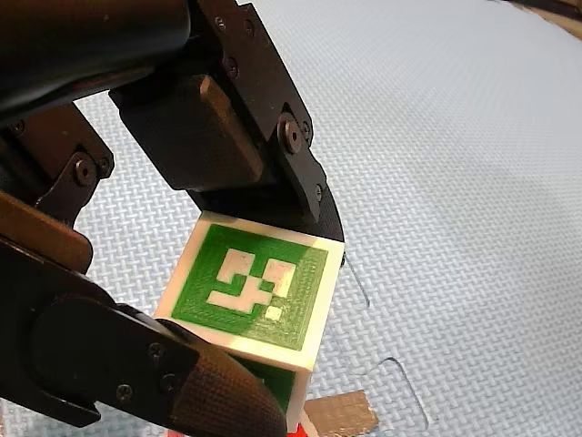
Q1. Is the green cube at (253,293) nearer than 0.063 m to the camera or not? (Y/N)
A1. N

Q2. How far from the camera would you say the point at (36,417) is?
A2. 0.178 m

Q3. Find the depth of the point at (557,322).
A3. 0.240 m

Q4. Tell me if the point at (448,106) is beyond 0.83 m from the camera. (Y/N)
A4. N

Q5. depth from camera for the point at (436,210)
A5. 0.282 m

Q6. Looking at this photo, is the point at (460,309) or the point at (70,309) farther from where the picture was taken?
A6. the point at (460,309)

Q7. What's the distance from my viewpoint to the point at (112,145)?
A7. 0.284 m

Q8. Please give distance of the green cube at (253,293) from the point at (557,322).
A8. 0.172 m

